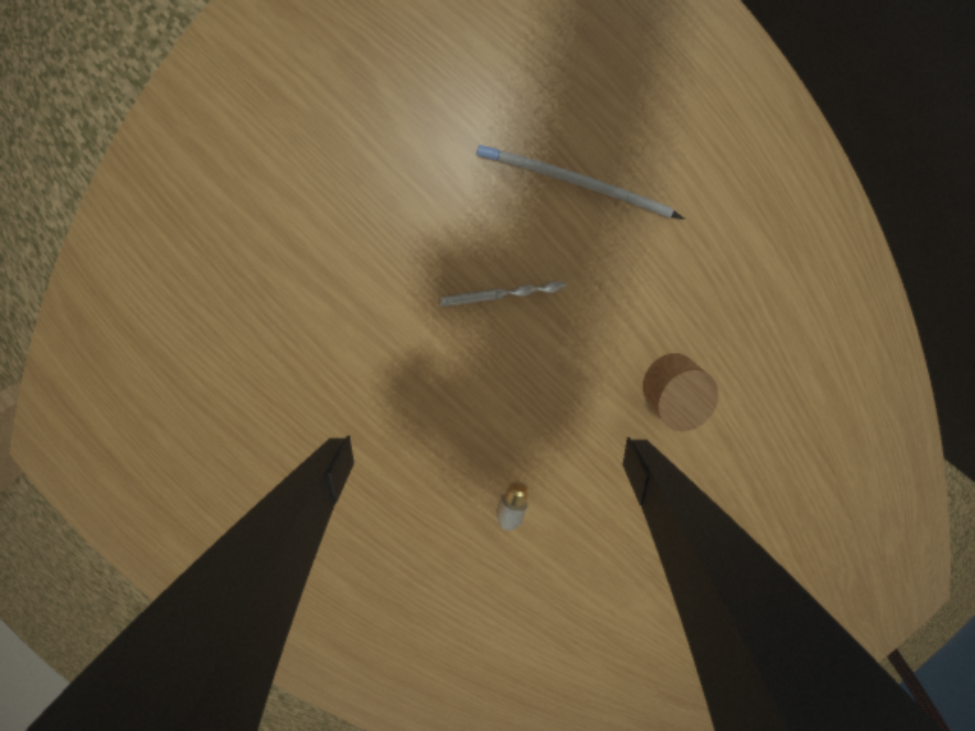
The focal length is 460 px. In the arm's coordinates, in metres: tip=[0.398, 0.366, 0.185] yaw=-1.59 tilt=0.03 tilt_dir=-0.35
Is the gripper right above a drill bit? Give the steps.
Drill bit: pixel (498, 294)
Going straight down, the gripper lands at: (486, 298)
Offset right in the picture ≈ 0.008 m
Offset up in the picture ≈ 0.002 m
Picture right, in the arm's axes = (cos(yaw), sin(yaw)) = (cos(-1.59), sin(-1.59)) = (-0.019, -1.000)
Picture up, in the arm's axes = (-sin(yaw), cos(yaw)) = (1.000, -0.019)
Move = offset right × picture right + offset up × picture up = 0.008 × (-0.019, -1.000) + 0.002 × (1.000, -0.019) = (0.002, -0.008) m
New position = tip + move = (0.398, 0.366) + (0.002, -0.008) = (0.400, 0.358) m
Length of the move = √(0.002² + (-0.008)²) = 0.008 m
Lined up (within 0.02 m)? 0.008 < 0.02, so yes
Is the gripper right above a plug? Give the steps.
Plug: pixel (512, 507)
Going straight down, the gripper lands at: (486, 298)
Offset right in the picture ≈ 0.020 m
Offset up in the picture ≈ -0.153 m
Picture right, in the arm's axes = (cos(yaw), sin(yaw)) = (cos(-1.59), sin(-1.59)) = (-0.019, -1.000)
Picture up, in the arm's axes = (-sin(yaw), cos(yaw)) = (1.000, -0.019)
Move = offset right × picture right + offset up × picture up = 0.020 × (-0.019, -1.000) + (-0.153) × (1.000, -0.019) = (-0.153, -0.017) m
New position = tip + move = (0.398, 0.366) + (-0.153, -0.017) = (0.245, 0.349) m
Length of the move = √((-0.153)² + (-0.017)²) = 0.154 m
Lined up (within 0.02 m)? 0.154 ≥ 0.02, so no
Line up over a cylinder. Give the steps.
Cylinder: pixel (680, 392)
Going straight down, the gripper lands at: (486, 298)
Offset right in the picture ≈ 0.125 m
Offset up in the picture ≈ -0.053 m
Picture right, in the arm's axes = (cos(yaw), sin(yaw)) = (cos(-1.59), sin(-1.59)) = (-0.019, -1.000)
Picture up, in the arm's axes = (-sin(yaw), cos(yaw)) = (1.000, -0.019)
Move = offset right × picture right + offset up × picture up = 0.125 × (-0.019, -1.000) + (-0.053) × (1.000, -0.019) = (-0.055, -0.124) m
New position = tip + move = (0.398, 0.366) + (-0.055, -0.124) = (0.343, 0.242) m
Length of the move = √((-0.055)² + (-0.124)²) = 0.136 m
Lined up to begin with (within 0.02 m)? 0.136 ≥ 0.02, so no
